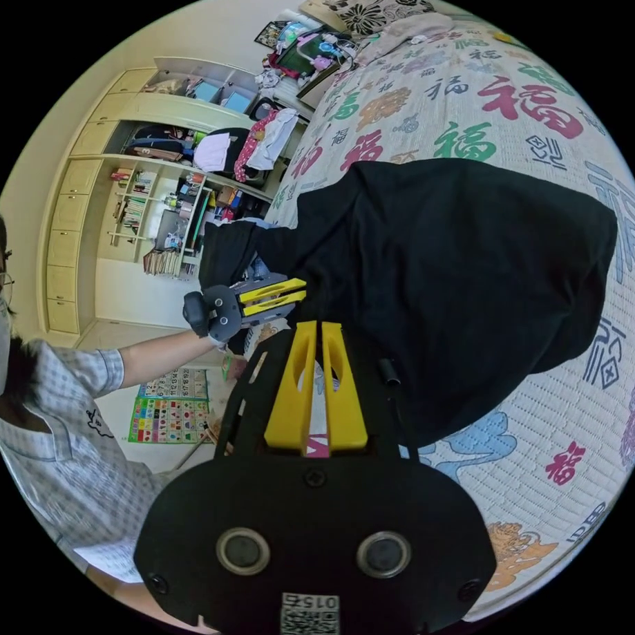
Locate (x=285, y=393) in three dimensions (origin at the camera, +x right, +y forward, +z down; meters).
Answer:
(-0.013, 0.073, 0.030)

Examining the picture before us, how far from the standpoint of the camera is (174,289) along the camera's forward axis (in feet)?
6.544

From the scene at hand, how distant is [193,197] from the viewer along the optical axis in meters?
1.490

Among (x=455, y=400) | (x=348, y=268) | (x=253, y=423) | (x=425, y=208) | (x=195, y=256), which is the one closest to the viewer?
(x=253, y=423)

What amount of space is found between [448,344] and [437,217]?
0.126 m

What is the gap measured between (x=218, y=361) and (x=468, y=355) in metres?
2.211

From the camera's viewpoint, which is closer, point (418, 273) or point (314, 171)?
point (418, 273)

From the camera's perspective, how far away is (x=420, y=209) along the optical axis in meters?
0.175

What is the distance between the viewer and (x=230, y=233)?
0.431 metres

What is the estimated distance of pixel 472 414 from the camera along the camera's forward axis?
11.4 centimetres

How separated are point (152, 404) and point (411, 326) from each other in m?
1.739

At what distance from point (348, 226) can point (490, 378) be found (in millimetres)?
236

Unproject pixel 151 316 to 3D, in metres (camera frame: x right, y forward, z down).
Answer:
(-2.079, 1.925, -0.050)

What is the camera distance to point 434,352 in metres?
0.152

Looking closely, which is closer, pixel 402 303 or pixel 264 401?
pixel 264 401

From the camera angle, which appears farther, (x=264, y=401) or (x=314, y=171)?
(x=314, y=171)

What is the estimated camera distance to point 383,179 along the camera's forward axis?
20.6 centimetres

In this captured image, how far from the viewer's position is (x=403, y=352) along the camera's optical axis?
0.179 m

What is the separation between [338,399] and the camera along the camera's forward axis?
0.232 feet

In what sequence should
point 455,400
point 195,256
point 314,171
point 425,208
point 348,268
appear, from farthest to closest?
point 195,256 → point 314,171 → point 348,268 → point 425,208 → point 455,400

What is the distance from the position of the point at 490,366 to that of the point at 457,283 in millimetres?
76

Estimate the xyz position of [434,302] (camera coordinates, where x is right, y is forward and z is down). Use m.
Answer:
(0.107, 0.158, -0.015)

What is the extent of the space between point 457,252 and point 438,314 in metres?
0.061
